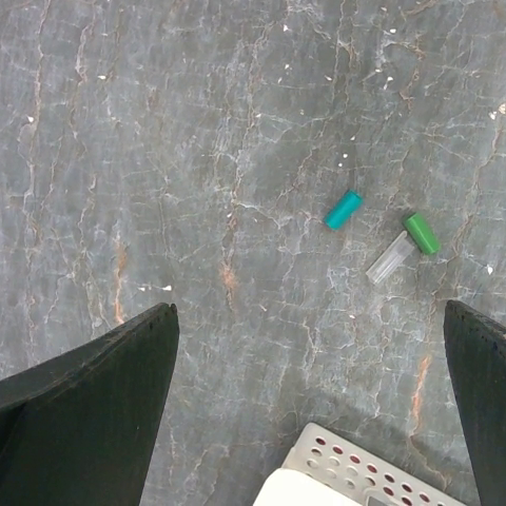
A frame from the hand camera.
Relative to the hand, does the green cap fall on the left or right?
right

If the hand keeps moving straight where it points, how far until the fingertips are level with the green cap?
138 millimeters

